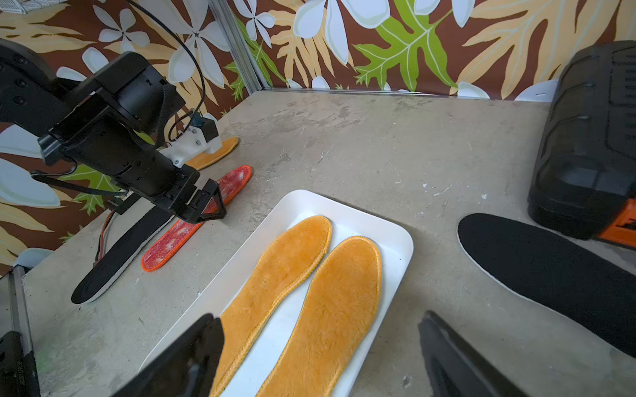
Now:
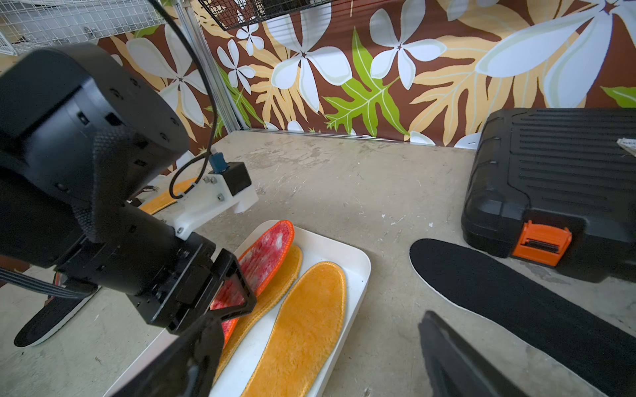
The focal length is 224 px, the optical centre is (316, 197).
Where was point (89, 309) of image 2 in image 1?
[130, 273]
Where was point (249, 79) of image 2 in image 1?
[269, 29]
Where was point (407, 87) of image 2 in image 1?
[462, 24]
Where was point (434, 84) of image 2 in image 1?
[500, 17]
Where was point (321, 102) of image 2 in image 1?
[350, 51]
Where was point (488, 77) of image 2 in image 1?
[581, 1]
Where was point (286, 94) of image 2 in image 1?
[310, 44]
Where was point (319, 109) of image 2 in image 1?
[348, 61]
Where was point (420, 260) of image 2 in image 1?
[470, 238]
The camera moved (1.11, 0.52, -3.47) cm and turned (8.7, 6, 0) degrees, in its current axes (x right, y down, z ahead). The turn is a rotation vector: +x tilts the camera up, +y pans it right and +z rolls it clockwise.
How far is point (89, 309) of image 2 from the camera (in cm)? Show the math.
Same point in image 1: (130, 273)
Lens distortion: small, but non-square pixels can throw off triangulation
Estimated depth ≈ 35.1 cm
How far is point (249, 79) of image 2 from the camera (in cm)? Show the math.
Same point in image 1: (269, 29)
Lens distortion: small, but non-square pixels can throw off triangulation
Estimated depth ≈ 70.1 cm
